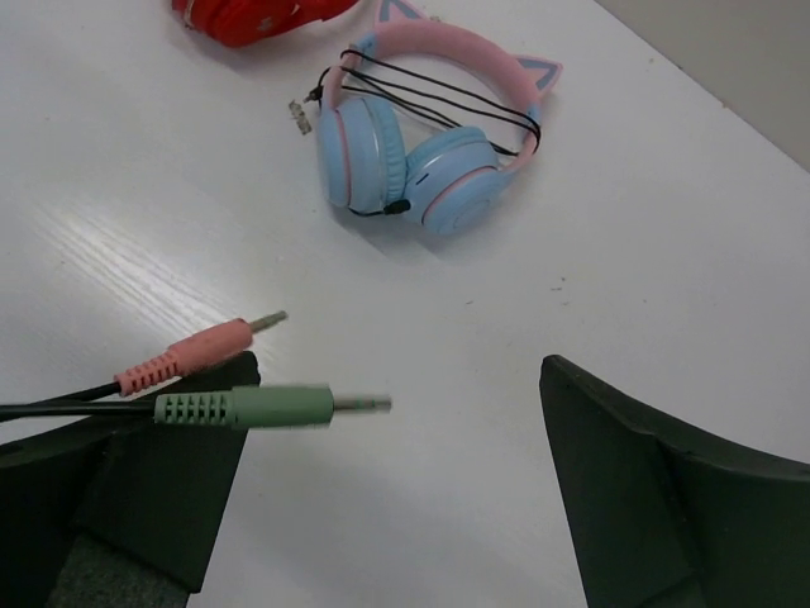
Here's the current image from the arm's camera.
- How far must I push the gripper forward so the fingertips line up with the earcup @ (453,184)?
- 20.1 cm
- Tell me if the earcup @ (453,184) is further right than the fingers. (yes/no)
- yes
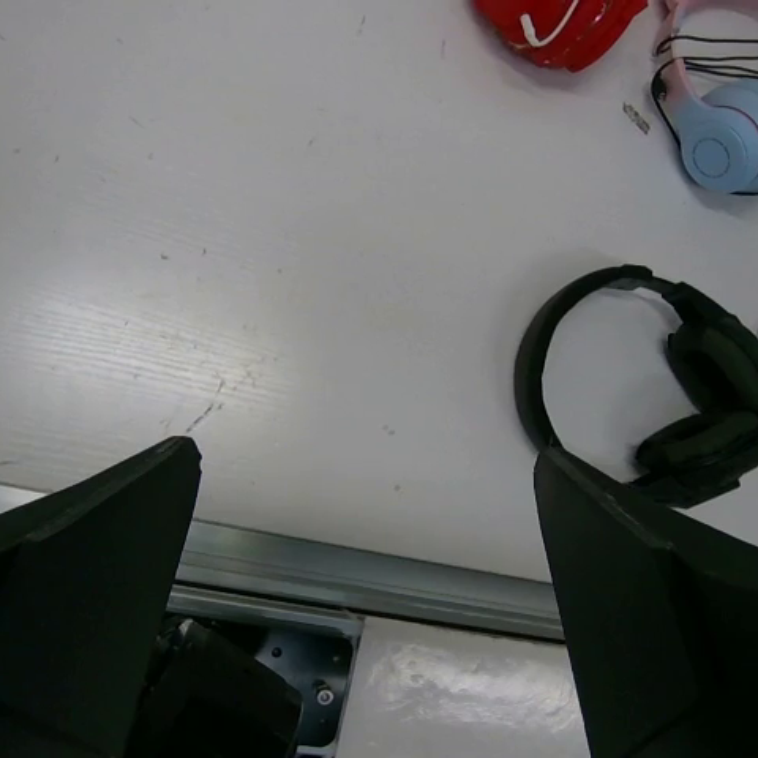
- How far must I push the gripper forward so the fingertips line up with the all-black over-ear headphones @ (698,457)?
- 15.4 cm
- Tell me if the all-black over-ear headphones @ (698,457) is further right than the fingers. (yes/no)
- yes
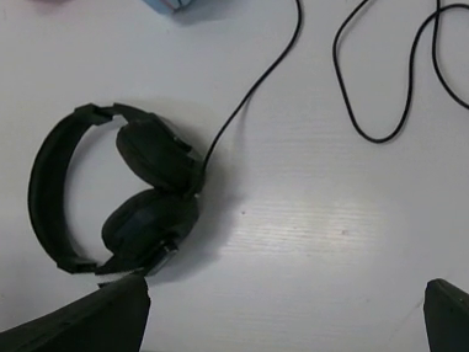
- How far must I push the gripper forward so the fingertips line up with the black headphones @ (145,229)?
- 18.0 cm
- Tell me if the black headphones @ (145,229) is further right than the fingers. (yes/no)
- no
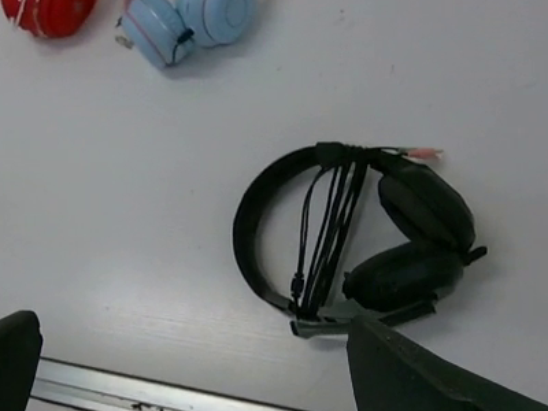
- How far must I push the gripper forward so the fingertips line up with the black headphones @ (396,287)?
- 16.8 cm
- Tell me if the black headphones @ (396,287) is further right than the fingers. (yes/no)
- yes
